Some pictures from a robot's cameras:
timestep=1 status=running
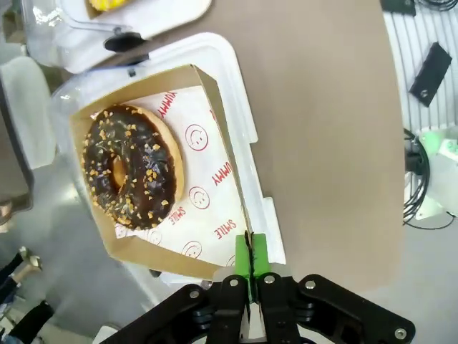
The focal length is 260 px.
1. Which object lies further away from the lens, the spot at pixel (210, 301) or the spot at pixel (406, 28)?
the spot at pixel (406, 28)
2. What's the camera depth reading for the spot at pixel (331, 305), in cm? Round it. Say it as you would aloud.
nine centimetres
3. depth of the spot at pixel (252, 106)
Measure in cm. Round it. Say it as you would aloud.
forty centimetres
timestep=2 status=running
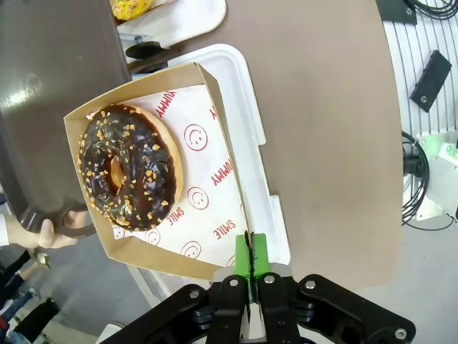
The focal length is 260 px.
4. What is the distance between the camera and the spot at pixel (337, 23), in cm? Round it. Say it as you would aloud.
thirty-six centimetres
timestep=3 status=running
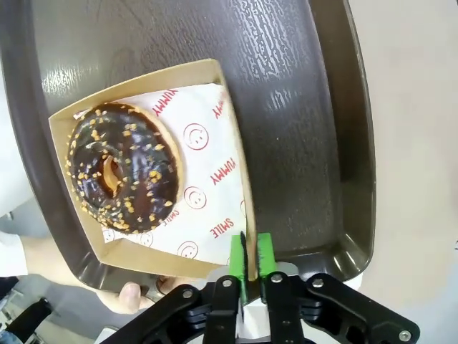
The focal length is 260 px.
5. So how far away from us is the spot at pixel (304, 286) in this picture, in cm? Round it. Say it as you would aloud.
ten centimetres
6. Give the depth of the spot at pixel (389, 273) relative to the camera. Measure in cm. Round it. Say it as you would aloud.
forty-nine centimetres
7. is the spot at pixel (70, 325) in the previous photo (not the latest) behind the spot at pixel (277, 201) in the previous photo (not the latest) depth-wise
yes
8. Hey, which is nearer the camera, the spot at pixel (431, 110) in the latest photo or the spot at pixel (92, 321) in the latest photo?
the spot at pixel (431, 110) in the latest photo
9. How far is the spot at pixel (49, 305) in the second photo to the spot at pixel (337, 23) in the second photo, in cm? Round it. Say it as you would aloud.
three hundred one centimetres
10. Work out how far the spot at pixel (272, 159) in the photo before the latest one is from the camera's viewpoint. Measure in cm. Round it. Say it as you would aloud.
forty-six centimetres
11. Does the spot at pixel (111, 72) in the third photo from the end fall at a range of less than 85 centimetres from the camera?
yes
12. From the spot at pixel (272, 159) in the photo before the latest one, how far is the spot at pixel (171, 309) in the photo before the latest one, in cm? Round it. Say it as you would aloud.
thirty-nine centimetres
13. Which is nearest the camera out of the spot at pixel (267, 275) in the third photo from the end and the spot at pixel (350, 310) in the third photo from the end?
the spot at pixel (350, 310) in the third photo from the end
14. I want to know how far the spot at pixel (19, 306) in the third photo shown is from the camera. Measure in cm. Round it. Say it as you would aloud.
one hundred ninety-one centimetres
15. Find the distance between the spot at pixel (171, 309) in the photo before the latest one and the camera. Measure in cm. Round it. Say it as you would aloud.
nine centimetres
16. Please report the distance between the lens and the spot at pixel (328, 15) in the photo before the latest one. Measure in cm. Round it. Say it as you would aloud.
thirty-six centimetres
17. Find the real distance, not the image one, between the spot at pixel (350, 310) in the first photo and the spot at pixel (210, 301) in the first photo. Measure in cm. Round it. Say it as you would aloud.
six centimetres
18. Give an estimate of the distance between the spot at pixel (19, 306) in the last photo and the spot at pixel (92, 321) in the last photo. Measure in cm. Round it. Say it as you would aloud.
one hundred eight centimetres
